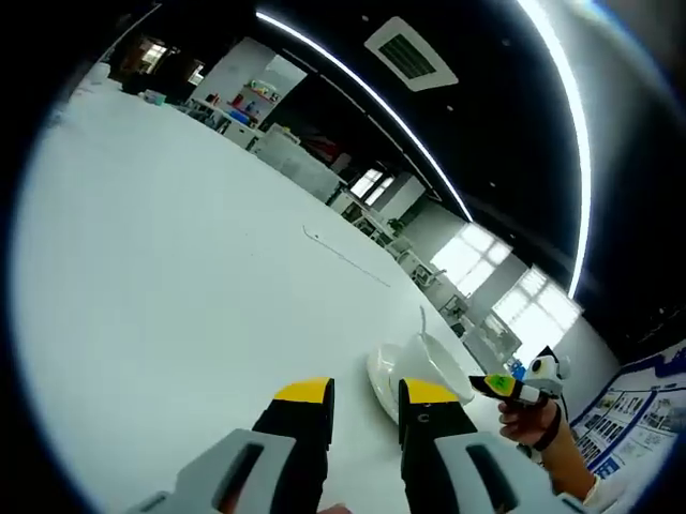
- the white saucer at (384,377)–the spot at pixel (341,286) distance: 0.192 metres
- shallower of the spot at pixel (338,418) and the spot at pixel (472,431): the spot at pixel (472,431)
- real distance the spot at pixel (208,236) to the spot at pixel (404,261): 4.219 metres
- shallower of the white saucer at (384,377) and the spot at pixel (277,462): the spot at pixel (277,462)
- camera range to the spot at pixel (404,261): 4.292 metres
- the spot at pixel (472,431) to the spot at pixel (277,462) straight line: 0.068 metres
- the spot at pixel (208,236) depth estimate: 0.207 metres
